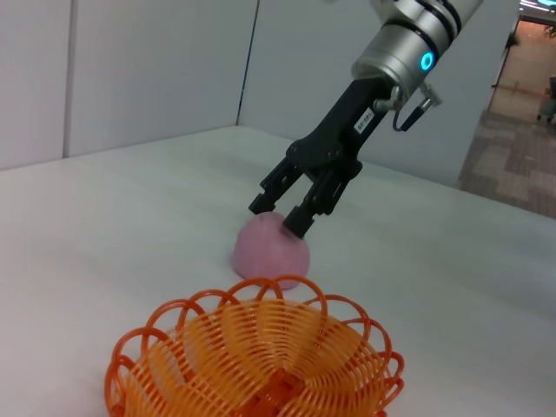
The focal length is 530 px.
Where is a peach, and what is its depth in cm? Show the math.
Pixel: (271, 254)
Endpoints: (235, 246), (307, 243)
Span in the image = √((307 − 235)² + (246 − 243)²) = 72 px
Real span ≈ 5.9 cm
Distance = focal length × real span / span in the image = 530 × 5.9 / 72 = 43.4 cm
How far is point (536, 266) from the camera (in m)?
0.607
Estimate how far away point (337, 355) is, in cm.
31.4
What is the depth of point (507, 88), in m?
3.424
